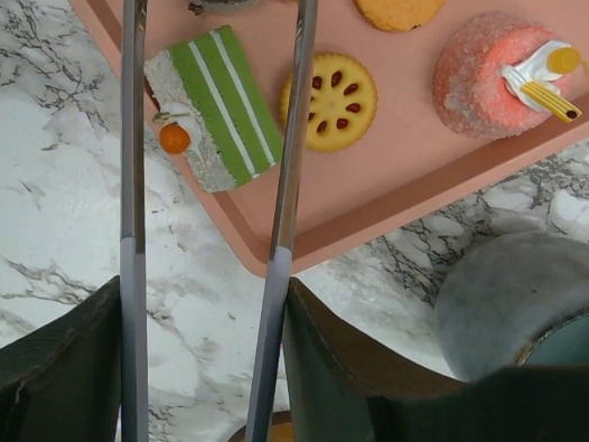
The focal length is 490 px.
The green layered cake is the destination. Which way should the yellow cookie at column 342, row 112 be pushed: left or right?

Left

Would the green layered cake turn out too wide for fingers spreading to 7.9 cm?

No

